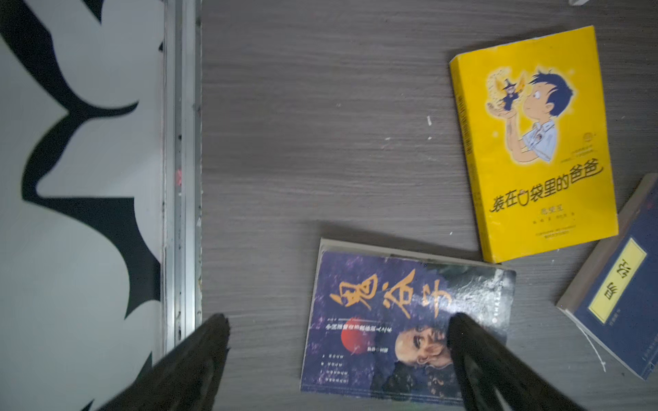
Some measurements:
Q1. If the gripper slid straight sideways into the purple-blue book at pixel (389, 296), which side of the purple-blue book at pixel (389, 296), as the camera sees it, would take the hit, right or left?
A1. left

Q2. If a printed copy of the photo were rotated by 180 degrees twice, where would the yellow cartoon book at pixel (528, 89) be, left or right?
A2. right

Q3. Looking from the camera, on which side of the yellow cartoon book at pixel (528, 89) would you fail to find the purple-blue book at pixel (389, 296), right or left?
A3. right

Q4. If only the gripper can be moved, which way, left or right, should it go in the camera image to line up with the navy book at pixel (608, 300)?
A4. right

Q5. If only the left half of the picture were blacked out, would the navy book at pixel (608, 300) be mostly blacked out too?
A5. no

